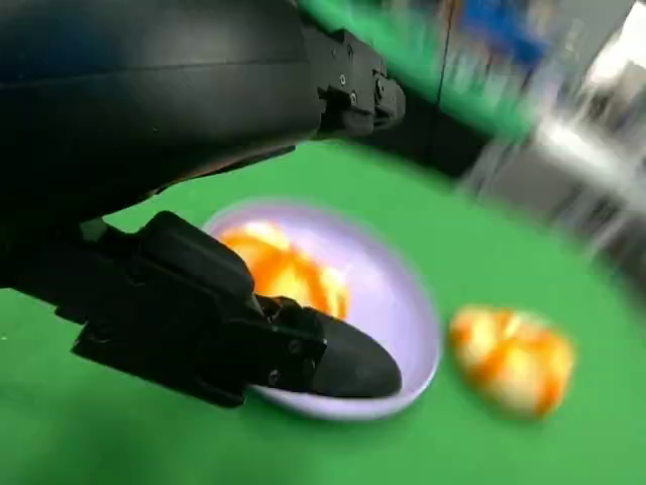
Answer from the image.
- How far back from the lens is the spot at [237, 455]?
- About 8.3 in.
- hey which is further back, the plate located at [394, 304] or the spot at [208, 438]
- The plate located at [394, 304].
- Pick the farther one: the spot at [40, 313] or the spot at [333, 272].
- The spot at [333, 272].
- Give me the range from the camera to the spot at [475, 109].
- About 42.5 in.
- Less than 50 in between the lens and the spot at [421, 84]?
- Yes.
- How far away does the spot at [468, 147] sit from the point where this was shot?
- About 45.2 in.
